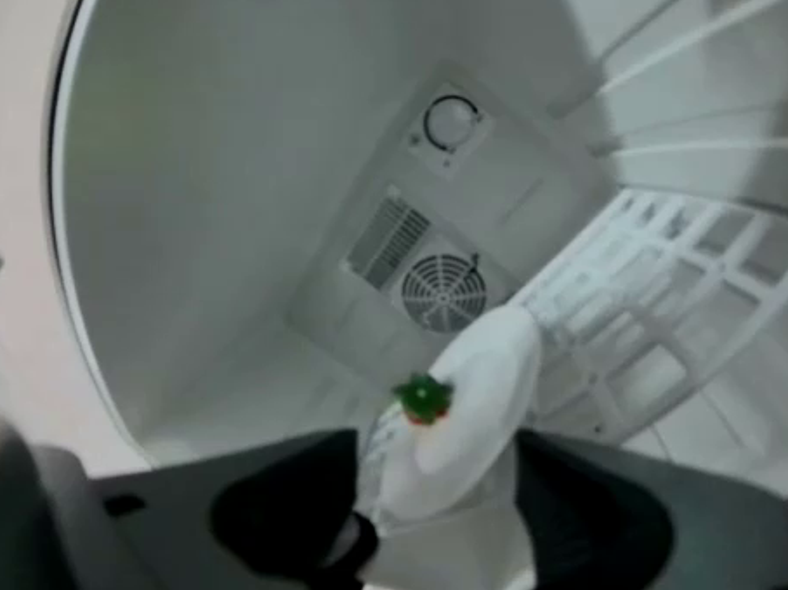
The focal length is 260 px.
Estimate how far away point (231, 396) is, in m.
0.209
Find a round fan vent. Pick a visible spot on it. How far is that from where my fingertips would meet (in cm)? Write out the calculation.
Where the fingertips would meet: at (411, 431), depth ≈ 10.7 cm
Round fan vent: at (439, 287), depth ≈ 23.9 cm
Ahead = object depth − fingertip depth = 23.9 − 10.7 = 13.2 cm
Right of the fingertips ≈ 1.9 cm
Down from the fingertips ≈ -7.3 cm
Total distance = √(ahead² + right² + down²) = √(13.2² + 1.9² + (-7.3)²) = 15.2 cm
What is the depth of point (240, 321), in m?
0.207
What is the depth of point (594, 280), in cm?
14.1
